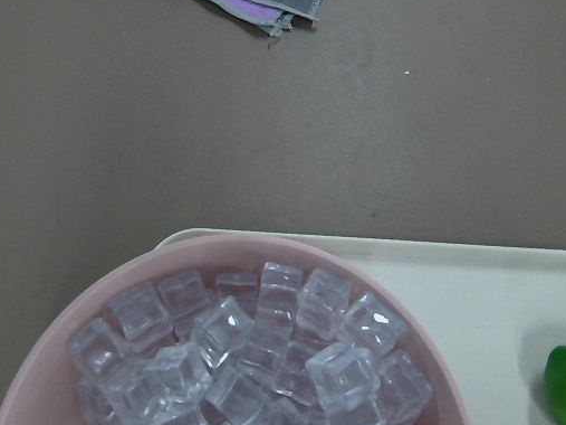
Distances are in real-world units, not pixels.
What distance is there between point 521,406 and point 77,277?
287 millimetres

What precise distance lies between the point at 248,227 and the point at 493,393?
0.183 m

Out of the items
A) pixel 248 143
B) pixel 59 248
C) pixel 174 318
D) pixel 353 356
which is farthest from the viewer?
pixel 248 143

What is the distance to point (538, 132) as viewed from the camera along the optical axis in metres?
0.384

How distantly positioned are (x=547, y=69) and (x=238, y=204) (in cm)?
26.4

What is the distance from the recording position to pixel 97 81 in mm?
391

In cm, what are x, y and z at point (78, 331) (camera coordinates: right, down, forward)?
(-9.5, 5.6, 24.0)

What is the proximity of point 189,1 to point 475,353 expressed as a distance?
1.119ft

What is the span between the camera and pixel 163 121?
380 millimetres

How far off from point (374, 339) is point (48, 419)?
15.6 centimetres

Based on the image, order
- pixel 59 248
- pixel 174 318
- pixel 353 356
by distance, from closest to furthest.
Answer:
pixel 353 356, pixel 174 318, pixel 59 248

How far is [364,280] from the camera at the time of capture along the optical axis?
0.787ft

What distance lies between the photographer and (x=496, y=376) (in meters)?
0.319

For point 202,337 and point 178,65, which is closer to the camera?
point 202,337

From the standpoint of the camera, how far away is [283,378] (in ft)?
0.823

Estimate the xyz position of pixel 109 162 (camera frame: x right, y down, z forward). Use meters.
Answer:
(-0.124, -0.036, 0.367)

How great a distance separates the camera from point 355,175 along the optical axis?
0.369m

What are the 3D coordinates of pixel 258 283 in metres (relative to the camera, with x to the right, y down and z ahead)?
(-0.013, 0.037, 0.267)

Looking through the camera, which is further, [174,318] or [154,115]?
[154,115]

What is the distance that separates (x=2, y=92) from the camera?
38.5 cm

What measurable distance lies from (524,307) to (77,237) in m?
0.296

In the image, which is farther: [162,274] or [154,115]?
[154,115]

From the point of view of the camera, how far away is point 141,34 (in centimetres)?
40.8
